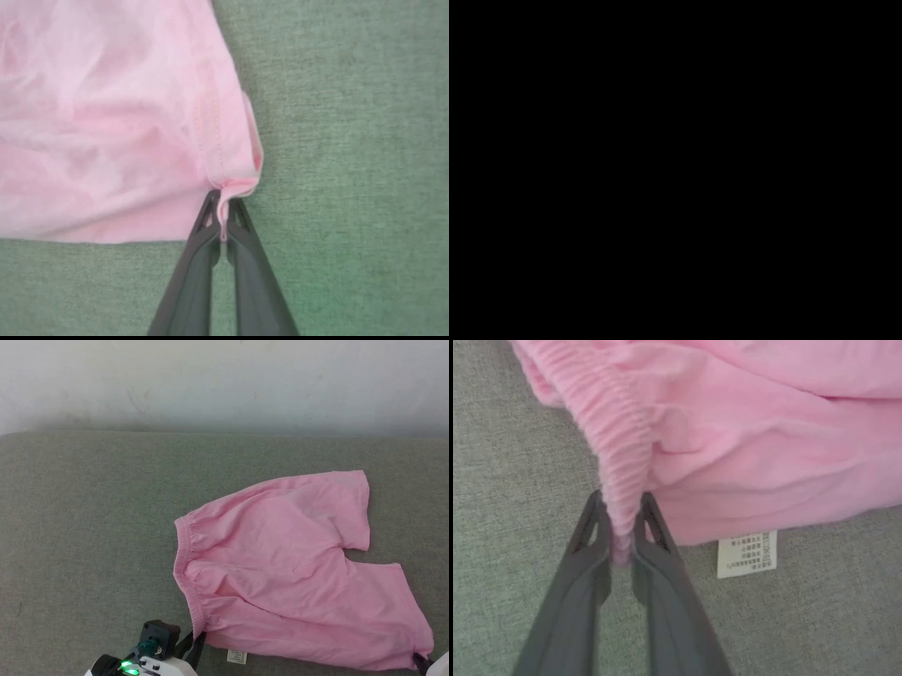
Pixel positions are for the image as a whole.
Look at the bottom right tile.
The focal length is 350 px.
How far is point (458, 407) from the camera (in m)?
0.138
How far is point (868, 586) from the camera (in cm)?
14.9
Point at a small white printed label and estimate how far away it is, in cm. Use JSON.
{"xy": [747, 553], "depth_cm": 14.2}
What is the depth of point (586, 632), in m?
0.063
